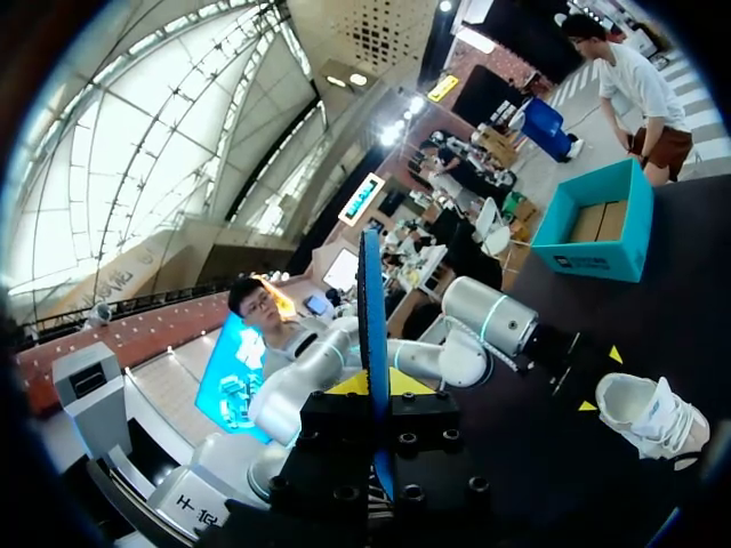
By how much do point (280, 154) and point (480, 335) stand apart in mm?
6016

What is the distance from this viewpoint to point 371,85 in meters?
4.661

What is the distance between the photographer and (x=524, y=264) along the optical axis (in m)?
0.878

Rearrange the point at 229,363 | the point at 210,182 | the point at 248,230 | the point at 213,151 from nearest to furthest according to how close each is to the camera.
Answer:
the point at 229,363
the point at 213,151
the point at 210,182
the point at 248,230

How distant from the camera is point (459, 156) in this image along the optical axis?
3873 mm

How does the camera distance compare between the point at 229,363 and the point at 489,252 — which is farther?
the point at 489,252

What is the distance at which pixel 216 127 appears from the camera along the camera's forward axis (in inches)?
108.81

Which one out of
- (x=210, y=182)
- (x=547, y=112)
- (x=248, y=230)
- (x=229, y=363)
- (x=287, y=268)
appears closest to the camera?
(x=229, y=363)

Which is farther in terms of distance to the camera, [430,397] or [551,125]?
[551,125]

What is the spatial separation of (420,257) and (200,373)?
10.436 ft

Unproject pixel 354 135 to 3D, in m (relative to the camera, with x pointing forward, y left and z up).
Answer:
(5.745, 0.739, 4.017)

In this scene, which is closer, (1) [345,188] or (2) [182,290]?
(2) [182,290]

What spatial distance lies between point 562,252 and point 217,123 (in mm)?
4758

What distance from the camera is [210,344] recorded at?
9.080 ft

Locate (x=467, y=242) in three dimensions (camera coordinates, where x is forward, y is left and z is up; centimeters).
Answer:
(177.4, -67.1, 29.8)

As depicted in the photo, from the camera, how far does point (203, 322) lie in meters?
2.942

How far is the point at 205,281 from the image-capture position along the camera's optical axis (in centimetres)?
443.0

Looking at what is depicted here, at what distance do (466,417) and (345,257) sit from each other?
6.514 m

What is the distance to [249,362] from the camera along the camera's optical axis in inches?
50.44

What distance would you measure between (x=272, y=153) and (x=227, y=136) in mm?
1551

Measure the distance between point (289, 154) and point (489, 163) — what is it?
4638 mm

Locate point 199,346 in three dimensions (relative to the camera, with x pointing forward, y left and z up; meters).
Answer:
(2.570, 2.552, -0.921)

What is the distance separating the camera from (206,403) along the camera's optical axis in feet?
4.115
